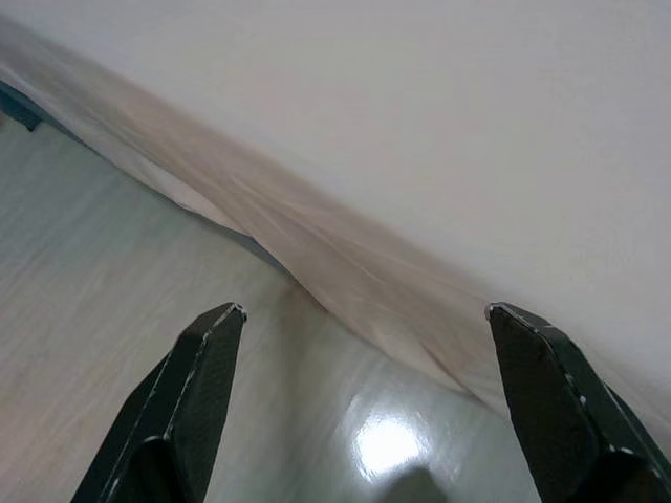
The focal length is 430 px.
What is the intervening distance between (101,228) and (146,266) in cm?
14.4

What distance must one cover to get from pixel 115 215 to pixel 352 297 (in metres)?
0.672

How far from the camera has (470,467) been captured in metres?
0.647

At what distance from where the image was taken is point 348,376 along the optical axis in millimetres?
715

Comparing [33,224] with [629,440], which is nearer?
[629,440]

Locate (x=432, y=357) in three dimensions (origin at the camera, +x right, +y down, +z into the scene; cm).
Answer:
(10.2, 11.8, 46.8)

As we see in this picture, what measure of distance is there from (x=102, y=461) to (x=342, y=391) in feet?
2.215

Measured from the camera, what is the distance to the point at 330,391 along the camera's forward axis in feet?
2.325

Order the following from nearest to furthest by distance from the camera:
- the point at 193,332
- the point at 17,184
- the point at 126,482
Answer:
the point at 126,482
the point at 193,332
the point at 17,184

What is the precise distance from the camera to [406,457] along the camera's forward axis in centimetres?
66.6

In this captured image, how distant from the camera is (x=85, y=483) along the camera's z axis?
0.208ft

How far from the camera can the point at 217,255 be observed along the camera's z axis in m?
0.845

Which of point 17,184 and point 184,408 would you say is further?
point 17,184

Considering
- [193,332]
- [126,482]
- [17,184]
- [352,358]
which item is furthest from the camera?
[17,184]

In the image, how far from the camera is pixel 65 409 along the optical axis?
76.0 cm

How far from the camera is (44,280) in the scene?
0.863 metres

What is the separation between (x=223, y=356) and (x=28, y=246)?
1.017m

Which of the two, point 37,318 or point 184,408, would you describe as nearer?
point 184,408

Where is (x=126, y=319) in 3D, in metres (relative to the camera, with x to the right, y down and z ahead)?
(-0.406, 0.132, 0.815)

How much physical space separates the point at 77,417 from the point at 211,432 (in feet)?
2.751

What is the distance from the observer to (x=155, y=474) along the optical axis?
69 millimetres

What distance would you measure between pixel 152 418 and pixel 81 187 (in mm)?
1036

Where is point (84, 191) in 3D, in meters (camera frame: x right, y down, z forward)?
(-0.558, -0.129, 0.934)
